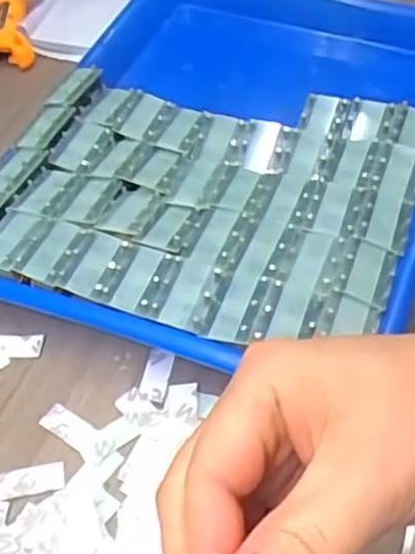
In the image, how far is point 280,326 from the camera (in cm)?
29.9

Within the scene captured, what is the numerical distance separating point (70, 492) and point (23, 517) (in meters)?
0.022

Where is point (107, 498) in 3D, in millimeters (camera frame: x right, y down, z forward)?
(-44, 97, 284)

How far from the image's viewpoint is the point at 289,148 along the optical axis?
0.375 m

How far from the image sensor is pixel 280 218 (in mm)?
345

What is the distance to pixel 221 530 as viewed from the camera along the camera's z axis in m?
0.172

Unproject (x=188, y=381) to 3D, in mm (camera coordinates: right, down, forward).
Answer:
(-9, 51, 318)

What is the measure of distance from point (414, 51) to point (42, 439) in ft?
1.224

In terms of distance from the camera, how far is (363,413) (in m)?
0.176

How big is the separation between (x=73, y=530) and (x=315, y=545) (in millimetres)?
144

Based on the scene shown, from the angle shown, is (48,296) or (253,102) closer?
(48,296)

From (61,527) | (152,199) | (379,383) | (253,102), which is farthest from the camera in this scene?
(253,102)

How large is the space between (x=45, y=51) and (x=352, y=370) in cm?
41.5

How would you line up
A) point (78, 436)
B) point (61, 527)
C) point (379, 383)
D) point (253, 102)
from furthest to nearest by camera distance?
1. point (253, 102)
2. point (78, 436)
3. point (61, 527)
4. point (379, 383)

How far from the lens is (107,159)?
375 millimetres

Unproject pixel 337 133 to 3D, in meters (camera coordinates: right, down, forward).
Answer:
(0.076, -0.084, 0.384)

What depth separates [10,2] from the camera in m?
0.536

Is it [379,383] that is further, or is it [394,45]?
[394,45]

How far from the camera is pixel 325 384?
0.182 meters

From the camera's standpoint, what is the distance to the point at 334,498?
0.167 m

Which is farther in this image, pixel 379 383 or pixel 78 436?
pixel 78 436

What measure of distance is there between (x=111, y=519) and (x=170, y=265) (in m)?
0.121
